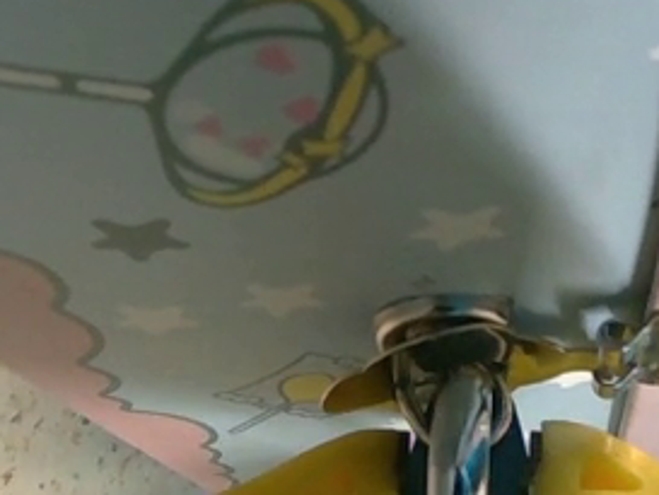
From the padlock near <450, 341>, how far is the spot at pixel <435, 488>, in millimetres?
approx. 14 millimetres
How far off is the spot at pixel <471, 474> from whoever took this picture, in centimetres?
approx. 7.4 centimetres
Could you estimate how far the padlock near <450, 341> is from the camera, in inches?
approx. 3.3 inches
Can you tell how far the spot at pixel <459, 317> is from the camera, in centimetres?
approx. 8.3 centimetres
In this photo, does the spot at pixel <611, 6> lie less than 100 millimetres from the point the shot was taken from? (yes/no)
yes
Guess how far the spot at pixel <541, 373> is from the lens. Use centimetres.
approx. 8.8 centimetres
